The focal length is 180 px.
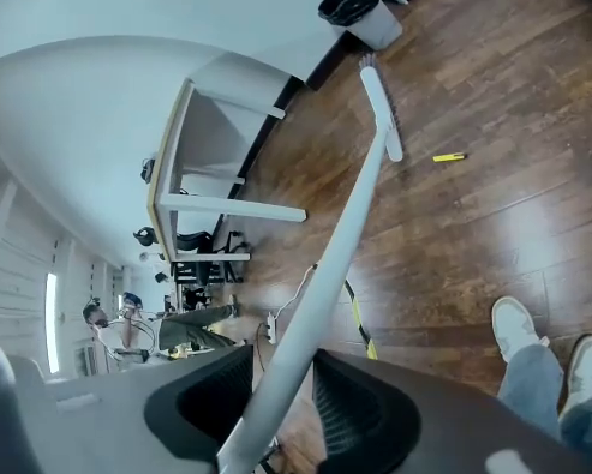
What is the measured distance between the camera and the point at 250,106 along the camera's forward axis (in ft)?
3.916

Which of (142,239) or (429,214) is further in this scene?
(142,239)

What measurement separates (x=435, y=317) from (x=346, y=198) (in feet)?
1.837

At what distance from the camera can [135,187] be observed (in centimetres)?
162.3

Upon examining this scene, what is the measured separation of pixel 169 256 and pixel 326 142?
1326 millimetres

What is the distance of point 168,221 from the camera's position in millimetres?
748

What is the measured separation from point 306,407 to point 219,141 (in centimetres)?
213.0

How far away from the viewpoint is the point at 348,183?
0.773 meters

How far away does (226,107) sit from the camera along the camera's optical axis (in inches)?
46.63

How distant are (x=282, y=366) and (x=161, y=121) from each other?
5.786ft

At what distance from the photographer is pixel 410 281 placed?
0.523m

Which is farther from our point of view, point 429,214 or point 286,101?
point 286,101

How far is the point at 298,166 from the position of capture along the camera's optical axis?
1.109m

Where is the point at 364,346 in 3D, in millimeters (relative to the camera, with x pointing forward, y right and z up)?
(621, 280, -426)

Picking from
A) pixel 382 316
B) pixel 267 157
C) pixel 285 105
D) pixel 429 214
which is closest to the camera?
pixel 429 214

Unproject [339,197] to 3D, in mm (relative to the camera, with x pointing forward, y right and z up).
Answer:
(818, 196, 182)

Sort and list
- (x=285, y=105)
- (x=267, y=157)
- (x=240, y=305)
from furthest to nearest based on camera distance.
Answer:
1. (x=240, y=305)
2. (x=267, y=157)
3. (x=285, y=105)

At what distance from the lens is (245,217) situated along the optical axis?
1.925m

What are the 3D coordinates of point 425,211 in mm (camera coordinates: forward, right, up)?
(505, 401, 86)

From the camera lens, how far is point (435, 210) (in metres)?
0.480

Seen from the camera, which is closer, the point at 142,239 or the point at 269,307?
the point at 269,307

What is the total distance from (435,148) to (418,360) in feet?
2.199

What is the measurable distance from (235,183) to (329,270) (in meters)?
2.134
